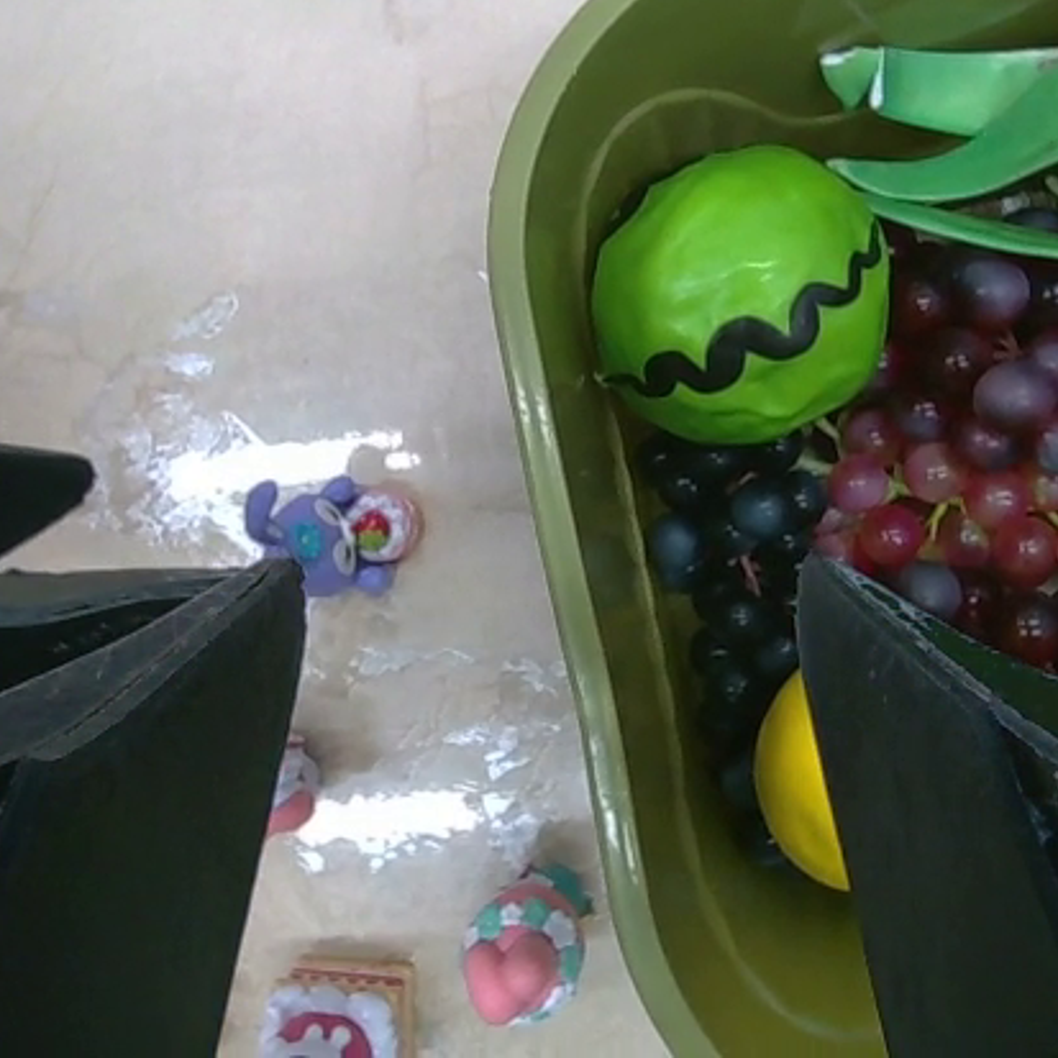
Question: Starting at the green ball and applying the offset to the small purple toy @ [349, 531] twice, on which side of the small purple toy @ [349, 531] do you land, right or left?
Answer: left

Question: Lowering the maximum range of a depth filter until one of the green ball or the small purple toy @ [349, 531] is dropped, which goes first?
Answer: the small purple toy

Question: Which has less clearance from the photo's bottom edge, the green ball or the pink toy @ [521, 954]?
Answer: the pink toy

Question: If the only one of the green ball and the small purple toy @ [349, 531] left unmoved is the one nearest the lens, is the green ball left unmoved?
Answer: yes

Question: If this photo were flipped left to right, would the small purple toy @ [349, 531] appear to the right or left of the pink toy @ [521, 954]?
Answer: right

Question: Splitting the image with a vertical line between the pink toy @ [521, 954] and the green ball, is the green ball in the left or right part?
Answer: right

